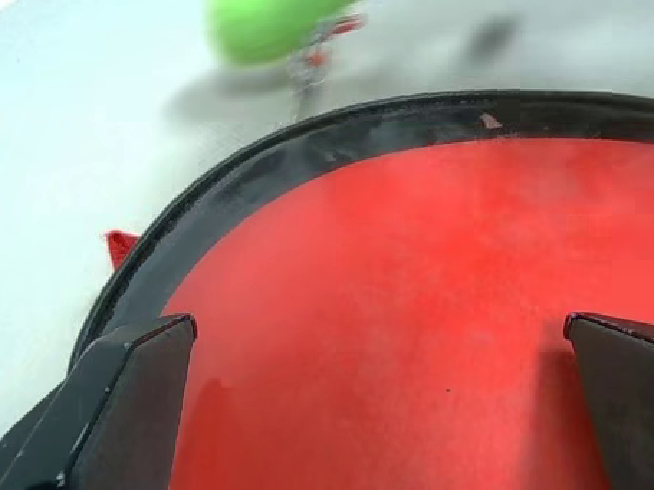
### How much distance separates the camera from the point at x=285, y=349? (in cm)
It's 11.9 cm away.

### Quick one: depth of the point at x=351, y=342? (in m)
Maybe 0.118 m.

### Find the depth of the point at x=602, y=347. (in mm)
Roughly 93 mm from the viewpoint.

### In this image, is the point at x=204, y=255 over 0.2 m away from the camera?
No.

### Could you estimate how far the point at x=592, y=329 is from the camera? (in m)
Maybe 0.097 m.

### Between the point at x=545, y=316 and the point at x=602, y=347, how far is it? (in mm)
I'd say 22 mm.

